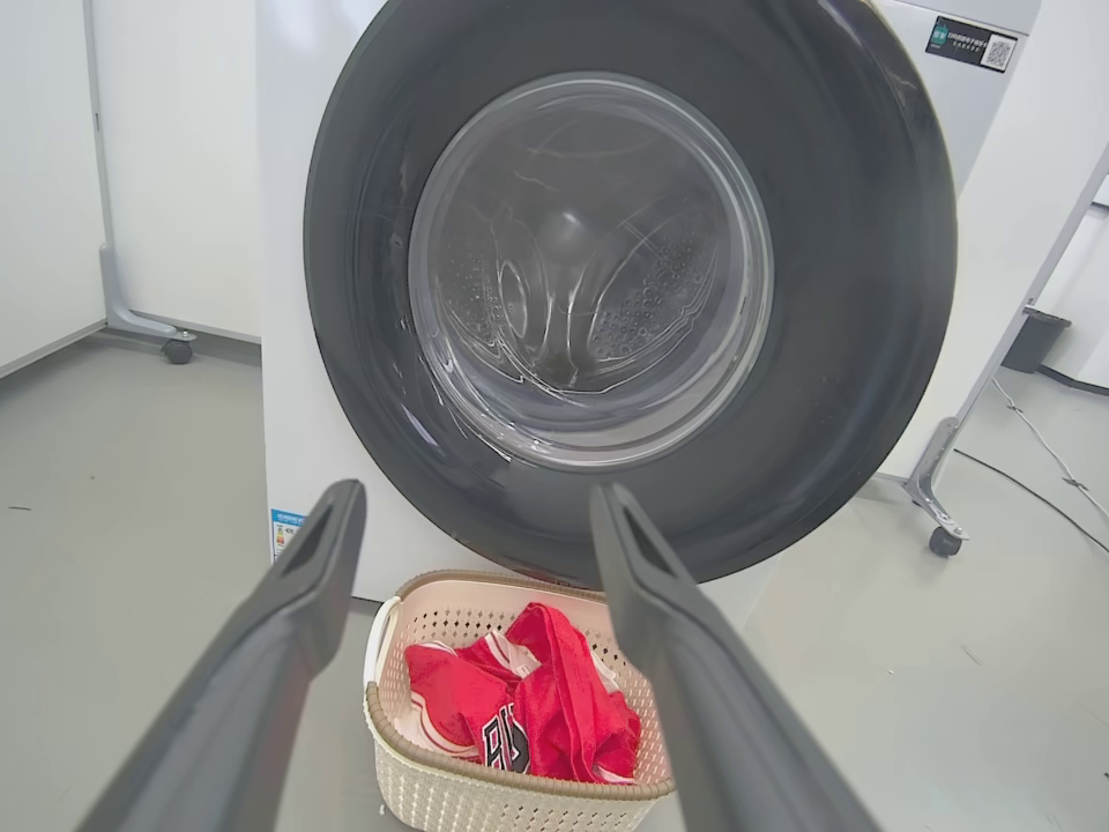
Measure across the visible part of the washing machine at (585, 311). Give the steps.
Actual size ≈ 56.8 cm
Opposite edges: (265, 311), (949, 311)
Size in the image = 949 - 265 = 684 px
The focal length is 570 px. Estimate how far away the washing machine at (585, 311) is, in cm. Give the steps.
Depth = focal length × actual size / size in the image = 570 × 56.8 / 684 = 47.3 cm
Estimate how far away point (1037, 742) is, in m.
0.74
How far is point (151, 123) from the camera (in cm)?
102.0
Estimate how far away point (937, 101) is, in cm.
43.2
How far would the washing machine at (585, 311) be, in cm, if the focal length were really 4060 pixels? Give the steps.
Depth = focal length × actual size / size in the image = 4060 × 56.8 / 684 = 337.1 cm
